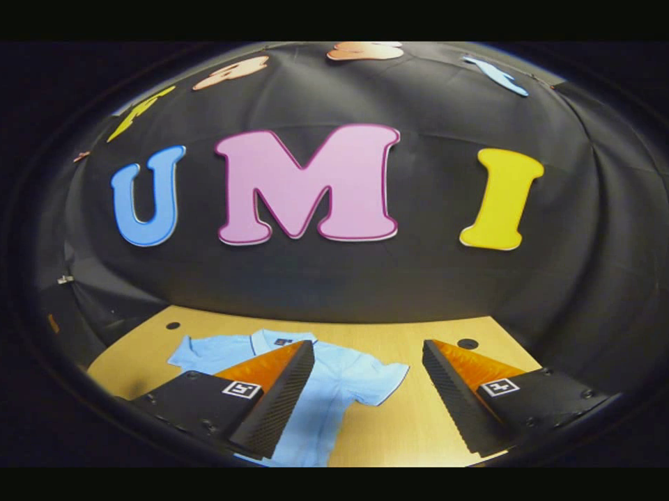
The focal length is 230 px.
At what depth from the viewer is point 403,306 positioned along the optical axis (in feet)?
1.817

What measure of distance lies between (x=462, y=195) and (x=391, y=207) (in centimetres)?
16.9

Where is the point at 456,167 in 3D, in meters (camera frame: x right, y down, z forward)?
(0.254, -0.208, 0.394)

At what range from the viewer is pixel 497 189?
399 mm

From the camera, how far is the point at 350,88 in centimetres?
35.1

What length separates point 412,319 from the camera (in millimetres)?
585

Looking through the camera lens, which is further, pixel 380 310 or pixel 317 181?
pixel 380 310

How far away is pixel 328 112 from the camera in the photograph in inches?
14.79

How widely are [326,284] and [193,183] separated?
1.492 feet

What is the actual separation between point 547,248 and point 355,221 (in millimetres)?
597

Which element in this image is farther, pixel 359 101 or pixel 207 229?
pixel 207 229

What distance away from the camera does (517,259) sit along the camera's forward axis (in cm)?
46.8

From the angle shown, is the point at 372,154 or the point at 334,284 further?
the point at 334,284

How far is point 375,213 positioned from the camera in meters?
0.439

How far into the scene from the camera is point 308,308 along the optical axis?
1.881ft

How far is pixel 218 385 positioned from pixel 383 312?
0.543 metres

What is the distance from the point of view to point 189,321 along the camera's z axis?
0.597 m

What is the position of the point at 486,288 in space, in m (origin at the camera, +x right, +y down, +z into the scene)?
(0.428, 0.122, 0.514)

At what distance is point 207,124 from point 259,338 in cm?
66.1

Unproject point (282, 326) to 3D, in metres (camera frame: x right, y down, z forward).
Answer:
(-0.162, 0.257, 0.621)

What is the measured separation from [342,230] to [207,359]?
19.66 inches
